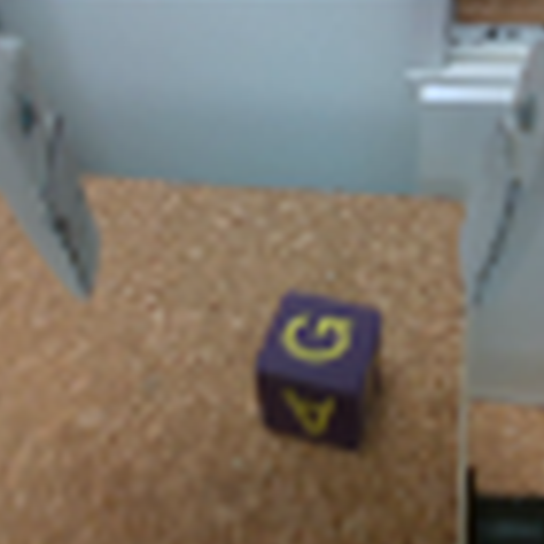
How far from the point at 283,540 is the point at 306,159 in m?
0.47

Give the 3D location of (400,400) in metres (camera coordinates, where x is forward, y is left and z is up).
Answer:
(0.284, -0.044, -0.045)

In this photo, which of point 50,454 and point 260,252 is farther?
point 260,252

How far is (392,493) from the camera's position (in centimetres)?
26.2

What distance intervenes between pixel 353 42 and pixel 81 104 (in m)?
0.26

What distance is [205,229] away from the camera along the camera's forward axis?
347mm

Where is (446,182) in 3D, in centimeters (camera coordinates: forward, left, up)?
(41.5, -8.9, 4.6)

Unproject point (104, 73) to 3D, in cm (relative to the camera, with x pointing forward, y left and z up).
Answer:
(68.2, 13.9, 16.5)

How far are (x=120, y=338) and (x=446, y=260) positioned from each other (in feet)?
0.43

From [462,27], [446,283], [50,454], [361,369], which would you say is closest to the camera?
[361,369]

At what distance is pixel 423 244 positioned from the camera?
331 mm

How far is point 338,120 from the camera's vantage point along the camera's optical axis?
64.9 cm

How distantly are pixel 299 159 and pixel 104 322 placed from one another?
1.312ft

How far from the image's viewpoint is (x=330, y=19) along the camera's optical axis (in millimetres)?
584

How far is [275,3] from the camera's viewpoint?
588mm

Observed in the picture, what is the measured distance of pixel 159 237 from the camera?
1.137 feet

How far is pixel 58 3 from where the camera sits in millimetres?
642

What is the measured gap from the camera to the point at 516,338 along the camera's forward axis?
48.7cm

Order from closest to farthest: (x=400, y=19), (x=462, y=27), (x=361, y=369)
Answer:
(x=361, y=369)
(x=462, y=27)
(x=400, y=19)

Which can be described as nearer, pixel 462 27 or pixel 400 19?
pixel 462 27

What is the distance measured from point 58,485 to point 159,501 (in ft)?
0.11

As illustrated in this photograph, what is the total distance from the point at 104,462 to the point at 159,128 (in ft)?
1.56

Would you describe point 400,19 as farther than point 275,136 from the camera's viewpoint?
No
